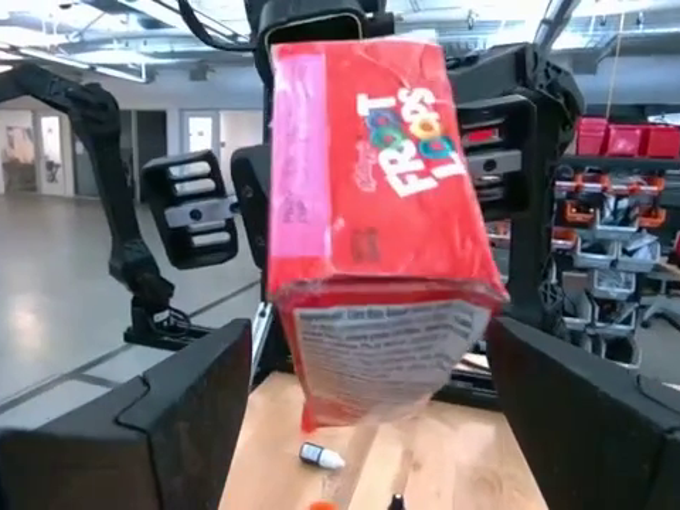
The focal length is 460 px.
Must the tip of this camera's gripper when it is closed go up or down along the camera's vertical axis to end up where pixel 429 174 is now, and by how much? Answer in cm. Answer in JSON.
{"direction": "up", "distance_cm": 3.5}

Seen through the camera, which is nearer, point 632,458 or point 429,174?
point 632,458

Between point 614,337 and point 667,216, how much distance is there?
0.576m

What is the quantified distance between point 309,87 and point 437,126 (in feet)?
0.095

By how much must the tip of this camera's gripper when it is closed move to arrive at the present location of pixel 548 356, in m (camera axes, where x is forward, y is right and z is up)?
(-0.026, 0.031, 0.001)

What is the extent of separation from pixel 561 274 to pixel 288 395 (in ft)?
6.239

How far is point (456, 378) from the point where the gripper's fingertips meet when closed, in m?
0.604

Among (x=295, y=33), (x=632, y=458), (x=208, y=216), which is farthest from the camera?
(x=208, y=216)

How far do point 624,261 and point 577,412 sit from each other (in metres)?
2.234

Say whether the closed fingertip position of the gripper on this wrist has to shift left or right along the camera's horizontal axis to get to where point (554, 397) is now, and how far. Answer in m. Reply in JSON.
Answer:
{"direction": "right", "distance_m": 0.031}

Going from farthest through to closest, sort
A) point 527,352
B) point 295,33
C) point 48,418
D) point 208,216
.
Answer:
point 48,418, point 208,216, point 295,33, point 527,352

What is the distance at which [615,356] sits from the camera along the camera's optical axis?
2.136 metres

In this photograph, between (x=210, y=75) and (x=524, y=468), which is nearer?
(x=524, y=468)

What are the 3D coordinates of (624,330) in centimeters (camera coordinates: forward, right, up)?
(204.3, 124.9, -33.4)

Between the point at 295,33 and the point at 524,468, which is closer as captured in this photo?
the point at 295,33

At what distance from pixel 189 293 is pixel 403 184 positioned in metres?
3.844

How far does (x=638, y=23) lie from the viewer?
4.291 metres

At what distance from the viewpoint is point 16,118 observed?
4.774 metres

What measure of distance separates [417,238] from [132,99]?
17.885 ft

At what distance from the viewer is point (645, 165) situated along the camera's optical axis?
1.974m

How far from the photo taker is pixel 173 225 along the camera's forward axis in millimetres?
222

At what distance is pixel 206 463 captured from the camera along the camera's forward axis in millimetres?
77

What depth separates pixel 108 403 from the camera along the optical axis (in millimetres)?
63

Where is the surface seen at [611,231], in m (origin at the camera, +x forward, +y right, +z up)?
(1.998, 1.166, 0.101)

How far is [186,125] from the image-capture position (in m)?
4.812

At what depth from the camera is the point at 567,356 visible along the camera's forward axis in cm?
8.3

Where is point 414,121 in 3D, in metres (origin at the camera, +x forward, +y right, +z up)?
(0.096, 0.015, 0.028)
